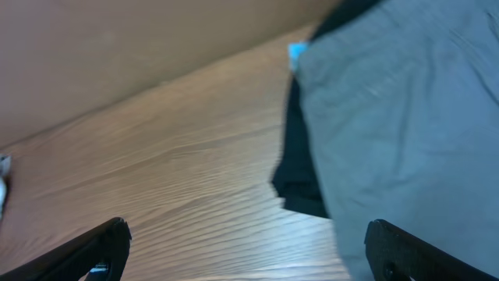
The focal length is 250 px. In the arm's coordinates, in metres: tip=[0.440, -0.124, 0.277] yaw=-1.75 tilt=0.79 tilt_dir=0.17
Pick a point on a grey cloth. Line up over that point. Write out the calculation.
Grey cloth: pixel (398, 75)
Where the gripper would land: (314, 222)
Error right in the picture ≈ 0.125 m
Error up in the picture ≈ 0.188 m
Picture right, in the arm's axes = (cos(yaw), sin(yaw)) = (cos(-1.75), sin(-1.75)) = (-0.178, -0.984)
Picture up, in the arm's axes = (-sin(yaw), cos(yaw)) = (0.984, -0.178)
Move = error right · picture right + error up · picture up = 0.125 · (-0.178, -0.984) + 0.188 · (0.984, -0.178) = (0.163, -0.156) m
New position = tip + move = (0.440, -0.124) + (0.163, -0.156) = (0.603, -0.280) m
Distance to move = √(0.163² + (-0.156)²) = 0.226 m
Already lined up (within 0.02 m)? 0.226 ≥ 0.02, so no
